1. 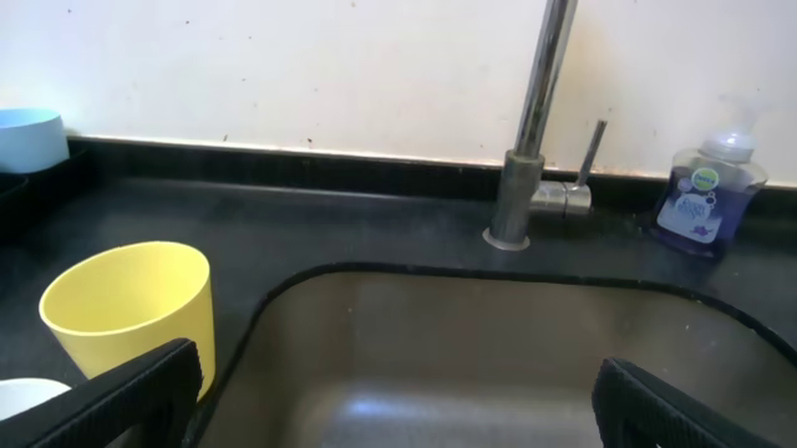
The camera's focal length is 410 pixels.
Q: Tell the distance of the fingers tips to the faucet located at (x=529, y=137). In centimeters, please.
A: About 32.3 centimetres.
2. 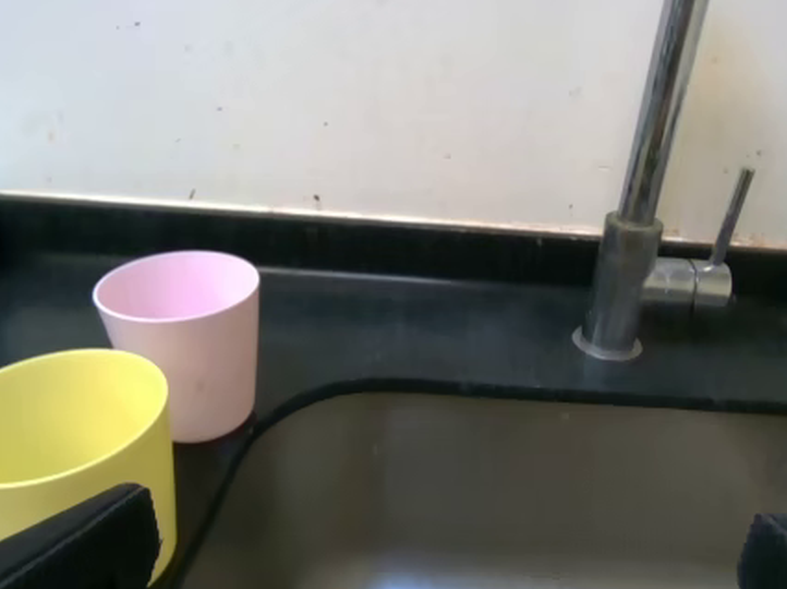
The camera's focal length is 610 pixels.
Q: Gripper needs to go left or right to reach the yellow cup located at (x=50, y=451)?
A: Left.
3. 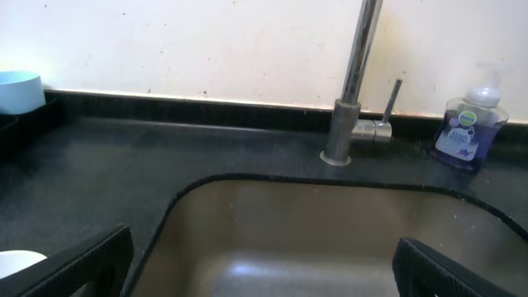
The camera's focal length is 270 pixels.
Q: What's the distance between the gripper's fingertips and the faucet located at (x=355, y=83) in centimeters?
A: About 32.3 centimetres.
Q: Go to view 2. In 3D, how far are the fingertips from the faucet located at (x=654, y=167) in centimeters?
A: About 32.4 centimetres.
